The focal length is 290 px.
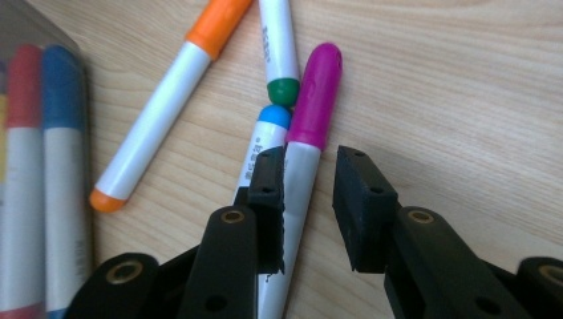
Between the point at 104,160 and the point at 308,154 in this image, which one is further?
the point at 104,160

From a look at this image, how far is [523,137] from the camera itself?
117 mm

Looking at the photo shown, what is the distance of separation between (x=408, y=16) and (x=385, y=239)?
112mm

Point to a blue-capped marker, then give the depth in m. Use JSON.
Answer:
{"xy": [266, 142], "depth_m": 0.122}

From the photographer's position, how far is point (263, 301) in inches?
4.33

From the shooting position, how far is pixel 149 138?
0.136 meters

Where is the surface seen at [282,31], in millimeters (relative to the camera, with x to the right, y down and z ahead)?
(0, -58, 131)

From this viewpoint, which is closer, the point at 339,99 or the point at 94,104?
the point at 339,99

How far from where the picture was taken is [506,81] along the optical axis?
122mm

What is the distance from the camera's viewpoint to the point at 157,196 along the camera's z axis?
142mm

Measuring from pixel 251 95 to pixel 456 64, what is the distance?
9.4 cm

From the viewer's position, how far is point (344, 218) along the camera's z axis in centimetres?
8.8

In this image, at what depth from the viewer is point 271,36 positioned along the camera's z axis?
130 mm

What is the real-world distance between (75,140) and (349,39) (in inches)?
5.60

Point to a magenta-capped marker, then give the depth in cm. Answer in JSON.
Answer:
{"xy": [316, 93], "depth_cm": 12.1}

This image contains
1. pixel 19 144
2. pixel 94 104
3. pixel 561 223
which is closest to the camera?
pixel 561 223

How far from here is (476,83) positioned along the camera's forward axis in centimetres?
12.5

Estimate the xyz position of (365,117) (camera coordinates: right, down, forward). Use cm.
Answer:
(3.8, -1.9, 13.1)

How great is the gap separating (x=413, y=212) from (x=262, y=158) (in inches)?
1.81
